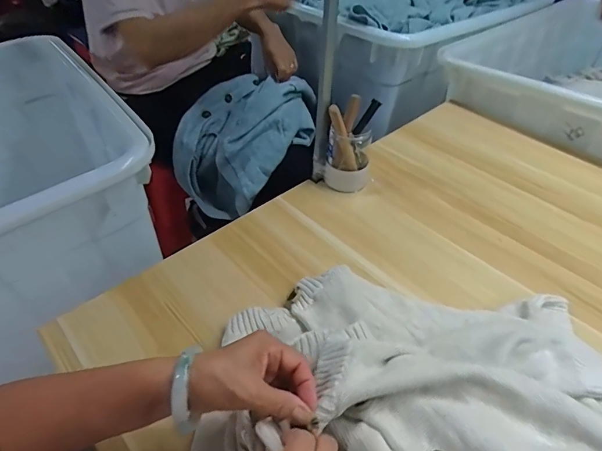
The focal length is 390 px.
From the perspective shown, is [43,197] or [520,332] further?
[43,197]

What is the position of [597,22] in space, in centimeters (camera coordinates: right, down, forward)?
(105.7, -72.3, 138.8)

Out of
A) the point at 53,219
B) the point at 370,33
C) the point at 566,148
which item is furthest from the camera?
the point at 370,33

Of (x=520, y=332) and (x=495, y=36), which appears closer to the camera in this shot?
(x=520, y=332)

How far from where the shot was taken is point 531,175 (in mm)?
844

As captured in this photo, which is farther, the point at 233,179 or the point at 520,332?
the point at 233,179

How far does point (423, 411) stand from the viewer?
1.181 feet

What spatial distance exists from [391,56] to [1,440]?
3.386 ft

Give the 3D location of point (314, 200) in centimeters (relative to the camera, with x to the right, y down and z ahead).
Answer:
(2.5, -4.7, 71.8)

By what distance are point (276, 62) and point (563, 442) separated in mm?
1000

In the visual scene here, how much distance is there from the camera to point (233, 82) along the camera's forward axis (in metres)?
1.11

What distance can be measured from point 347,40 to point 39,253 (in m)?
0.90

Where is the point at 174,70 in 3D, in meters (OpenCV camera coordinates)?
(-0.311, -0.381, 0.952)

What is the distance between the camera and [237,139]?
0.99 metres

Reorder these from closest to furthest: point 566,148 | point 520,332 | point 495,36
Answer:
point 520,332, point 566,148, point 495,36

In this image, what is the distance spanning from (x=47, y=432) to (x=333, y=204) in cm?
52.5

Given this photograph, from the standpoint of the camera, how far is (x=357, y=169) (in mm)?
709

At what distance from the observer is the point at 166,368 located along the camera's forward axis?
0.33 m

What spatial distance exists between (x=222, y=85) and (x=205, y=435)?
92.6 cm

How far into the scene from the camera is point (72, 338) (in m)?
0.50

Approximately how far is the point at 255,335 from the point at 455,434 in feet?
0.66

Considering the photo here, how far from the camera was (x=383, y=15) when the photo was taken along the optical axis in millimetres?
1088

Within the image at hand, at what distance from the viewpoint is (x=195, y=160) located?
3.372ft
